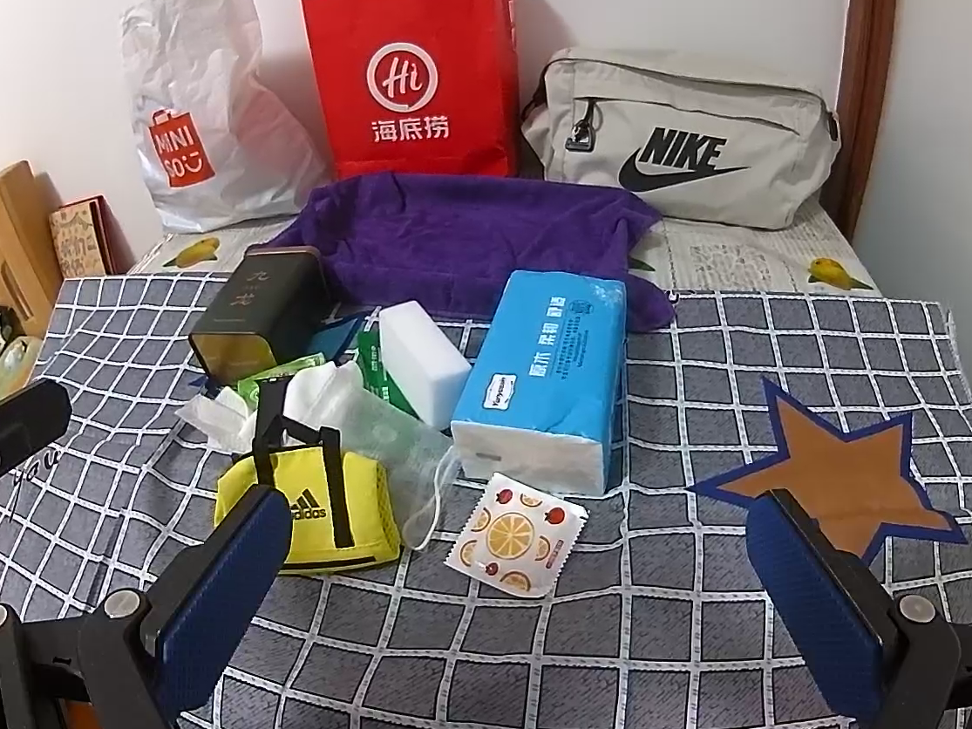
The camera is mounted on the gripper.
Q: If I exchange the positions of the yellow pouch and the tissue pack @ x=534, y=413, which way does the yellow pouch travel in this photo, left or right?
A. right
B. left
A: A
Q: Treated as a south-up map, would the tissue pack lie to the north of the yellow pouch?
A. yes
B. no
A: B
Q: If pixels are streamed from the bottom row upward, does the tissue pack arrive before the yellow pouch?
A. no
B. yes
A: A
